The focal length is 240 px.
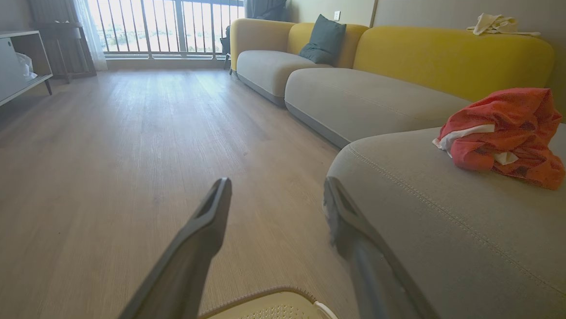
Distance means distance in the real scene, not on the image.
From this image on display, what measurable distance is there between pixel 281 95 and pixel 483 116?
1.580 meters

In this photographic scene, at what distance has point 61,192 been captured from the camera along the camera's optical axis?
911mm

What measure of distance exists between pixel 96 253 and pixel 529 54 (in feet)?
6.037

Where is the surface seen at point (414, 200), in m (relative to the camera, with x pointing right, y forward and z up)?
(0.255, 0.461, -0.081)

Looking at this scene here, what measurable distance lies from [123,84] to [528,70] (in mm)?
3055

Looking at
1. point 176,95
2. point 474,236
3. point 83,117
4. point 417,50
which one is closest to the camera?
point 474,236

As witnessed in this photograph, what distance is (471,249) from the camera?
1.211 ft

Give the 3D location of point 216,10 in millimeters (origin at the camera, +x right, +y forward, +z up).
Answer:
(-917, 3203, 2029)

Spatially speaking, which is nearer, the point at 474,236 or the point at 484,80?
the point at 474,236

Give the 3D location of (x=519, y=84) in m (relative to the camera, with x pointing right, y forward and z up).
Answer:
(1.096, 1.048, 0.345)

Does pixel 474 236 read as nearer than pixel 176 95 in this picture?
Yes

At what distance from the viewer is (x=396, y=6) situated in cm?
173.9

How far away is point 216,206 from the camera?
0.297 feet

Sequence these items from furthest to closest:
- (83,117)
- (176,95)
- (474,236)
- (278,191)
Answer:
(176,95) > (83,117) > (278,191) > (474,236)

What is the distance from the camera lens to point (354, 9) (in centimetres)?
218.4

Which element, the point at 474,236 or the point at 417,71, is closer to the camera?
the point at 474,236

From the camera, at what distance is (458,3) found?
4.493 feet

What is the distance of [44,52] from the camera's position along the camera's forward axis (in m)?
1.831

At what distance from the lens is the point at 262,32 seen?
102.89 inches

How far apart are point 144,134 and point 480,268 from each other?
1565 mm

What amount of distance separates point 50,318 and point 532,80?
6.375 feet

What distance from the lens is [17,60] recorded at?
148.6 centimetres

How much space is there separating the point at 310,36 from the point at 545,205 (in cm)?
216.5
